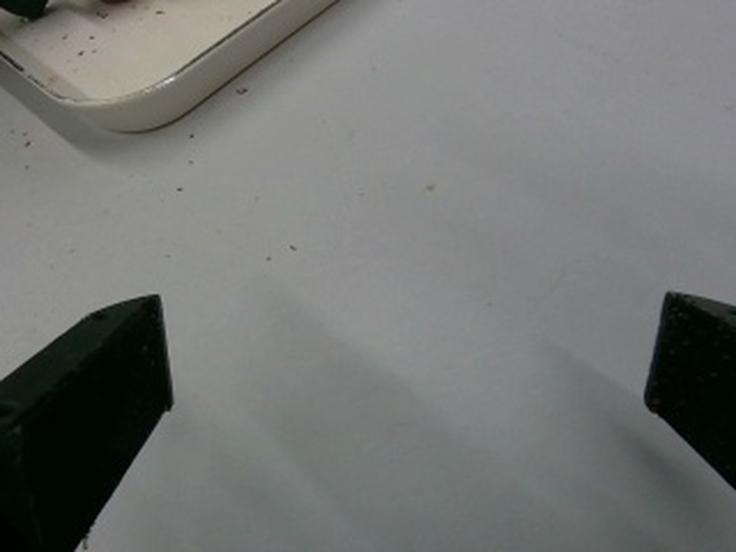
### Give the pixel coordinates of a white table.
(516,173)

